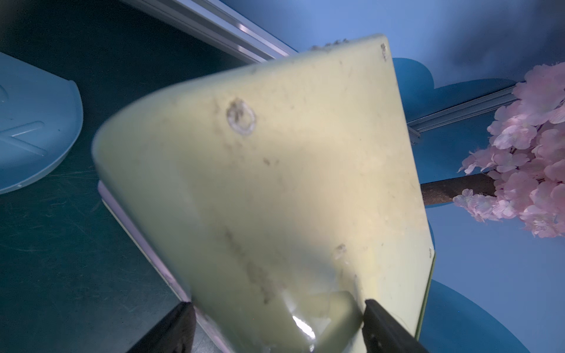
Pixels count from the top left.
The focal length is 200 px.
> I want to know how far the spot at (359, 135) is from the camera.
About 104 millimetres from the camera.
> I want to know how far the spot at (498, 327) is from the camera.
About 553 millimetres from the camera.
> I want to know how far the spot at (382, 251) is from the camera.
About 120 millimetres from the camera.
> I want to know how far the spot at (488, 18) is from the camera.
About 304 millimetres from the camera.
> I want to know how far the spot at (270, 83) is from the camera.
About 65 millimetres from the camera.
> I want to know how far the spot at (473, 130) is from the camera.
About 543 millimetres from the camera.
